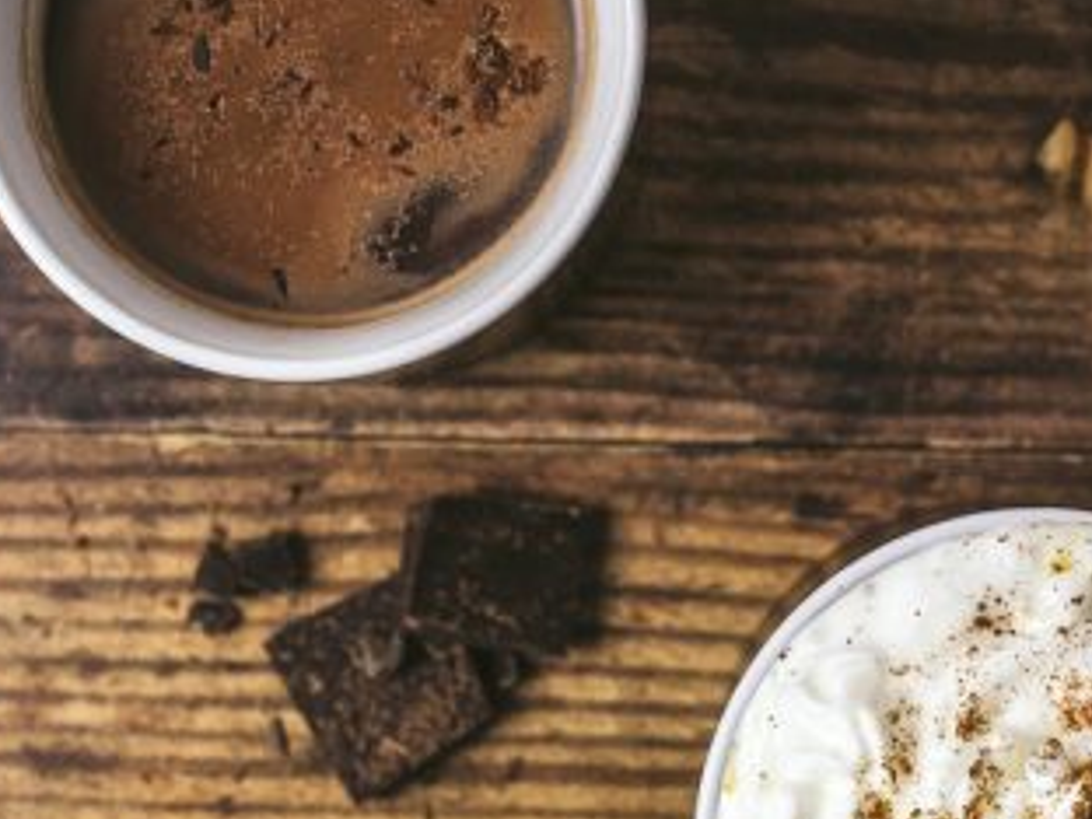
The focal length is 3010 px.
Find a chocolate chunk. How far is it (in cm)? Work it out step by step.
Position in the image: (376, 691)
Edges: (292, 621), (453, 747)
Apparent span = sqrt((453 - 292)**2 + (747 - 621)**2) = 204 px
Physical span ~ 3.0 cm
Distance = focal length * physical span / apparent span = 3010 * 3.0 / 204 = 44.3 cm
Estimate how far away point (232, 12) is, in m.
0.415
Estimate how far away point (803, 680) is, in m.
0.394
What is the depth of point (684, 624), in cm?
45.3
